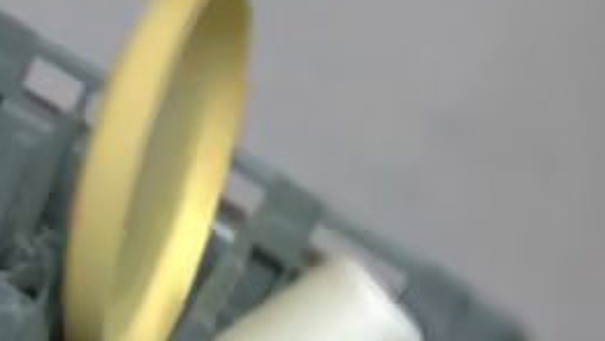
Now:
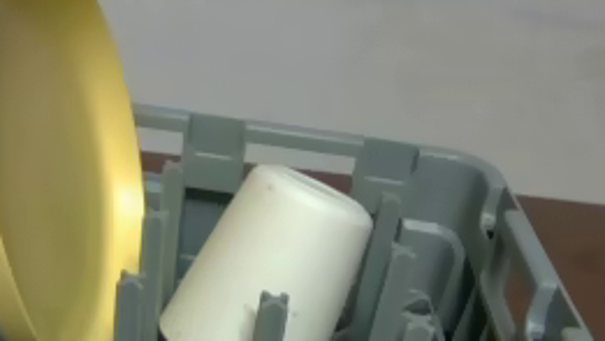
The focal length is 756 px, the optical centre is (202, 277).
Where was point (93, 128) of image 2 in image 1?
[195, 156]
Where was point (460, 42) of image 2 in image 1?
[528, 206]
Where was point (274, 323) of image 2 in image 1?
out of view
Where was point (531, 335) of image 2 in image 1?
out of view
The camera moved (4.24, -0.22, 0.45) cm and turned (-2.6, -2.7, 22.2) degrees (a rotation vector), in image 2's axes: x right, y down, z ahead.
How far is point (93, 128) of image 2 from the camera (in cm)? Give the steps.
In image 1: (195, 156)
Lens distortion: small
Corrected for the turn = (195, 156) rotated by (2.6, 2.7, -22.2) degrees = (178, 126)
Parallax in x = 178 - 93 = 85 px
Pixels from centre = 178 - 202 = -24 px
Depth = (focal length * move right - pixels from centre * move ahead) / parallax = (756 * 4.24 - (-24) * 0.45) / 85 = (3205.44 - (-10.8)) / 85 = 3216.24 / 85 = 37.8 cm
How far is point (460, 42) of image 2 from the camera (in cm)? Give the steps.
In image 1: (528, 206)
Lens distortion: small
Corrected for the turn = (528, 206) rotated by (2.6, 2.7, -22.2) degrees = (514, 42)
Parallax in x = 514 - 460 = 54 px
Pixels from centre = 514 - 202 = 312 px
Depth = (focal length * move right - pixels from centre * move ahead) / parallax = (756 * 4.24 - 312 * 0.45) / 54 = (3205.44 - 140.4) / 54 = 3065.04 / 54 = 56.8 cm
